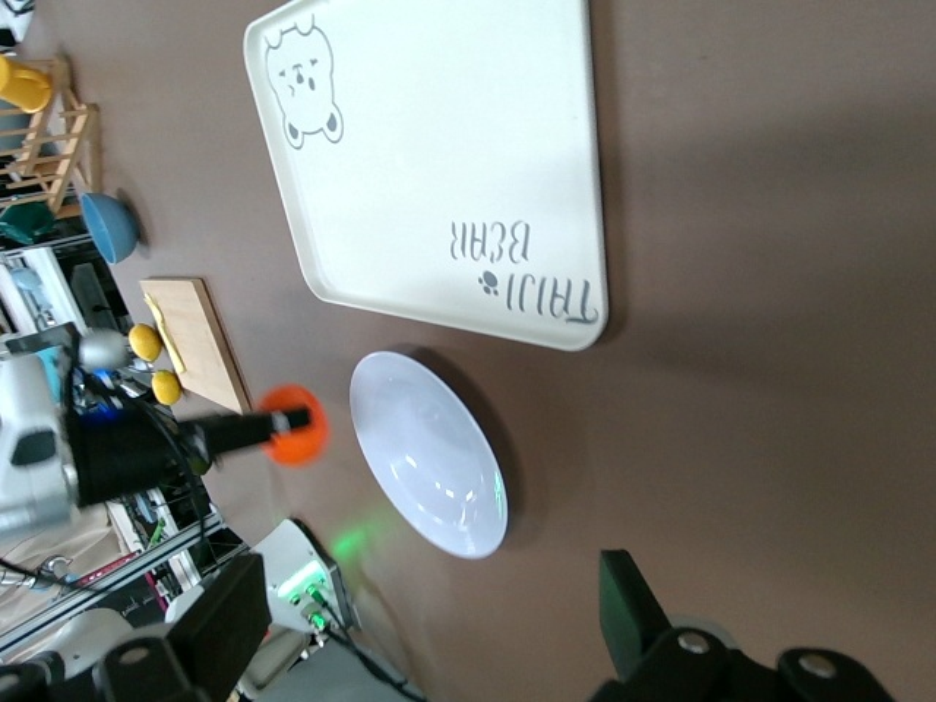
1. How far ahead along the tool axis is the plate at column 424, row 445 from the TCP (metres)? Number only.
0.406
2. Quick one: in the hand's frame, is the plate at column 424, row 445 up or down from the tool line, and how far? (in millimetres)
81 down
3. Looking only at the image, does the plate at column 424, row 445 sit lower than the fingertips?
no
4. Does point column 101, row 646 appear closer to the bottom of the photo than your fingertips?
yes
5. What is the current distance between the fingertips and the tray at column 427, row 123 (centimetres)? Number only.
33.6
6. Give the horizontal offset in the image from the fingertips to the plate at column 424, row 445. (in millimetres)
33 left
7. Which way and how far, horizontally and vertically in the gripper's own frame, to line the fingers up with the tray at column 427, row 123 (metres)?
0.018 left, 0.197 up
